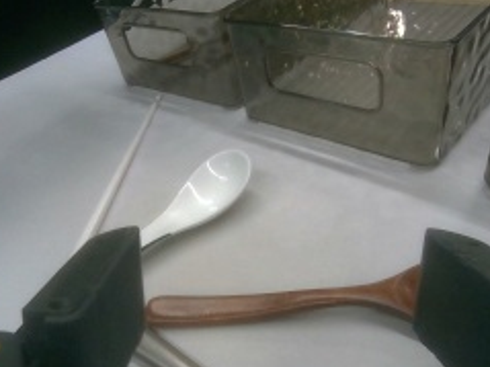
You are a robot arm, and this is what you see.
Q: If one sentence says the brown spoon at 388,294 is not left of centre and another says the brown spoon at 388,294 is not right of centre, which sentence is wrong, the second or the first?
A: The second.
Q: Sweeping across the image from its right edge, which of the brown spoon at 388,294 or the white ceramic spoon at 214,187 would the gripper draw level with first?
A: The brown spoon.
